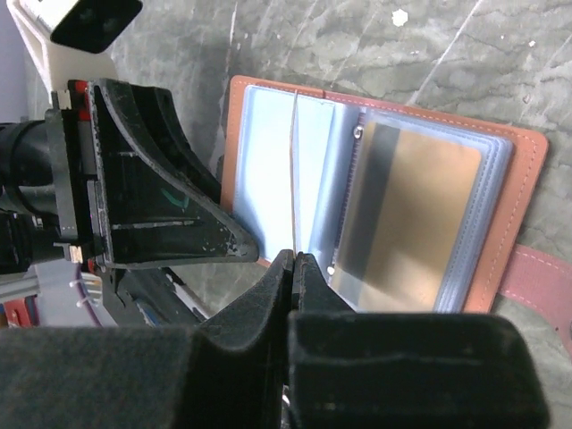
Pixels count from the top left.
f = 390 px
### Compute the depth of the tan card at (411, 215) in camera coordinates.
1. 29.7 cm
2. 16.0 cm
2

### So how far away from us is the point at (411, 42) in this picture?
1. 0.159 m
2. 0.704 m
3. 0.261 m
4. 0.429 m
1

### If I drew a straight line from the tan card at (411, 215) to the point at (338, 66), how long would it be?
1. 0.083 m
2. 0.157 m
1

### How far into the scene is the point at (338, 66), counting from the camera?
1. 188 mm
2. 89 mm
1

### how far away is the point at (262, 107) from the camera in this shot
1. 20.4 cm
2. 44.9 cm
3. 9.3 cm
1

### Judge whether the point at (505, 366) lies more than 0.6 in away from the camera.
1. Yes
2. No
1

